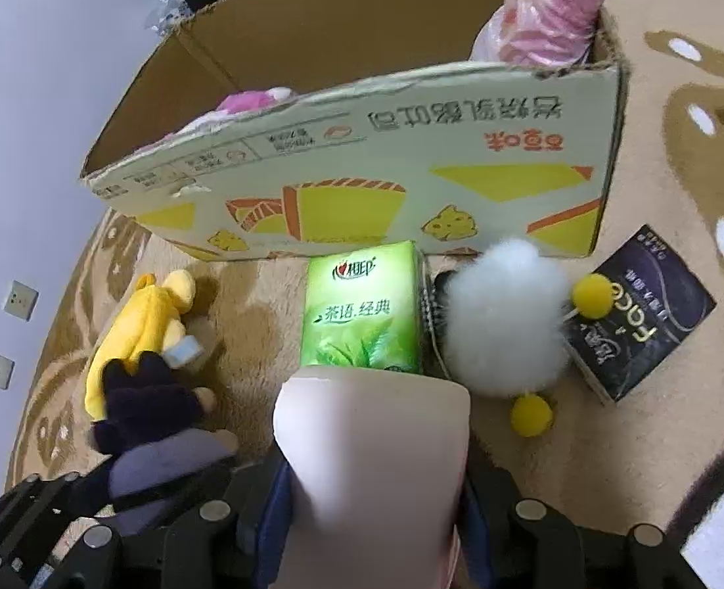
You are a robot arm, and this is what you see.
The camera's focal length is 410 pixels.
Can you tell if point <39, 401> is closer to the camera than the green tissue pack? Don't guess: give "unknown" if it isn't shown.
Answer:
nope
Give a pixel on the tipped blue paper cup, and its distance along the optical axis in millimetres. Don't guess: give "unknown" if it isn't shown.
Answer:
unknown
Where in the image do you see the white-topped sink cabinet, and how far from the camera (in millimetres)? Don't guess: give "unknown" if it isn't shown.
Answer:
unknown
